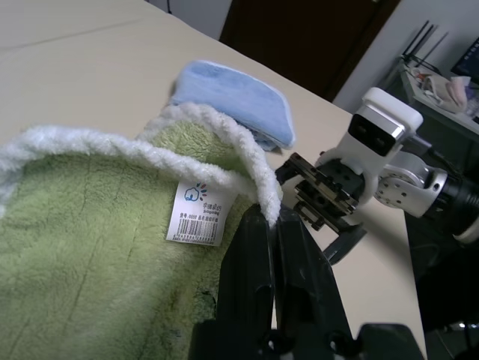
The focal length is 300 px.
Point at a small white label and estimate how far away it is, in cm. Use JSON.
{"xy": [200, 213], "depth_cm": 14.2}
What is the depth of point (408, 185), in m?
0.317
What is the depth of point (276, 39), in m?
1.895
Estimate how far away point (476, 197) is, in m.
0.308
